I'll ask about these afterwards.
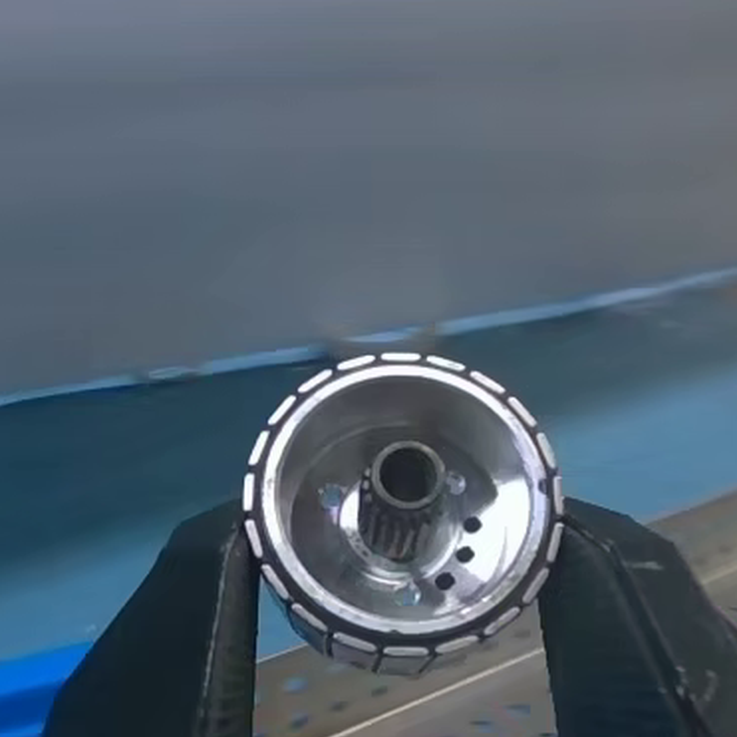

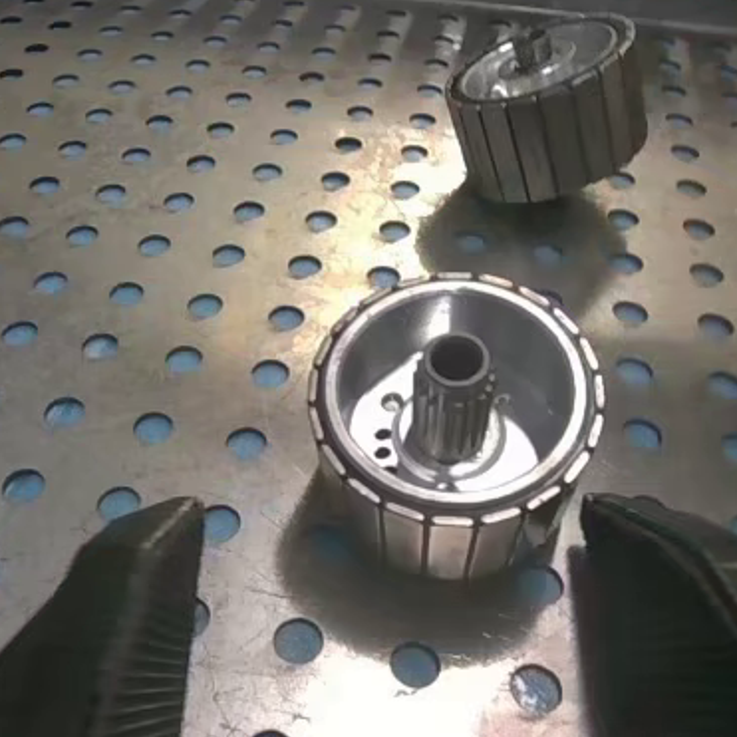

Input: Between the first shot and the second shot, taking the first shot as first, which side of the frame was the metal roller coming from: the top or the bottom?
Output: The bottom.
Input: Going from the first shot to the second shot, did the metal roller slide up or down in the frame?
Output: Up.
